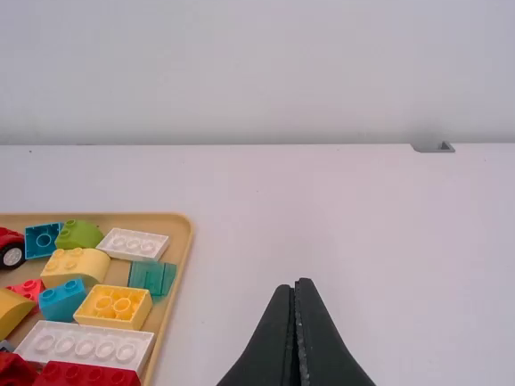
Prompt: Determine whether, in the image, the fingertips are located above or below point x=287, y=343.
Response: Above.

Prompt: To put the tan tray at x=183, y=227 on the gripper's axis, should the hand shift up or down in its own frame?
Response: down

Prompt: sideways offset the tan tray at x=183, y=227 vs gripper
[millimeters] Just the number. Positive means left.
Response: +123

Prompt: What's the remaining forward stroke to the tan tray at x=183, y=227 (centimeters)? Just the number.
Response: 25.5

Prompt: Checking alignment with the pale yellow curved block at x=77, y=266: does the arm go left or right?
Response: left

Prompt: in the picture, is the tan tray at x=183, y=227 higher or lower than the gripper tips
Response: Higher.

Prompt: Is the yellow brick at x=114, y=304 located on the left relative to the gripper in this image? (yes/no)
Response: Yes.

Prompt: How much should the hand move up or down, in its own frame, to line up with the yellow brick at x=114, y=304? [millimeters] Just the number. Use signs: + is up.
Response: -144

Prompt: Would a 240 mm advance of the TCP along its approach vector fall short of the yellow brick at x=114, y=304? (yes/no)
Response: No.

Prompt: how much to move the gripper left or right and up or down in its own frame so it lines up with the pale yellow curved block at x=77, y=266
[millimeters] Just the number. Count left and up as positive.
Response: [+198, -141]

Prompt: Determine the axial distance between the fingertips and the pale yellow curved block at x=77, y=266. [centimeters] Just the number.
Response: 17.6

